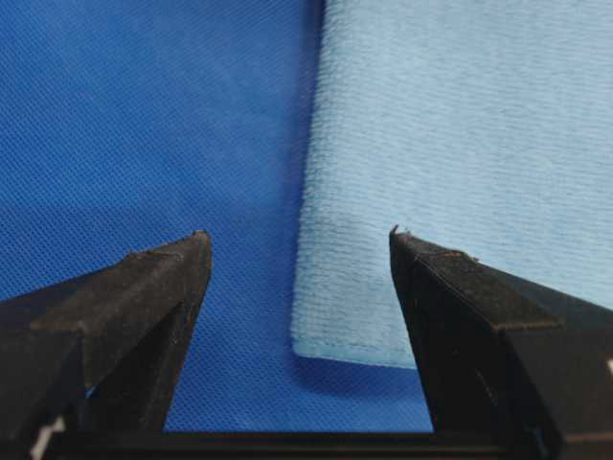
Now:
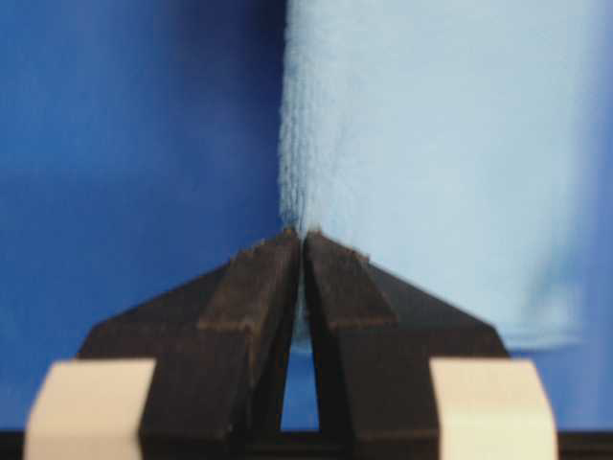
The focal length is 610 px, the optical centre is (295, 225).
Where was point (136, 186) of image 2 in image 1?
[112, 211]
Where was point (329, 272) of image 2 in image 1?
on the gripper
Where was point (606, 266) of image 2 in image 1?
out of view
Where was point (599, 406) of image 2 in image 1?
out of view
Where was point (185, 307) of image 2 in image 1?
on the gripper
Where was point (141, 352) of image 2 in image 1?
on the gripper
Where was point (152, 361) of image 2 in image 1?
on the gripper
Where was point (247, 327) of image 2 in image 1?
on the gripper
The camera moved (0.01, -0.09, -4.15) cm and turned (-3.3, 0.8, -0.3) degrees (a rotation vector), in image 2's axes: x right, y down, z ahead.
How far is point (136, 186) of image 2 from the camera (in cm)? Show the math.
Match in image 1: (112, 211)
Lens distortion: small
Corrected for the turn = (112, 211) rotated by (3.3, -0.8, 0.3) degrees = (102, 175)
Parallax in x = 102 − 136 = -34 px
Pixels from centre = 102 − 295 = -193 px
Depth = (focal length × move right − pixels from centre × move ahead) ÷ parallax = (610 × 0.01 − (-193) × (-4.15)) ÷ (-34) = (6.1 − 800.95) ÷ (-34) = -794.85 ÷ (-34) = 23.4 cm
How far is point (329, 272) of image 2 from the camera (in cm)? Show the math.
Match in image 1: it moves with the camera, so can't triangulate
Depth ≈ 11.9 cm
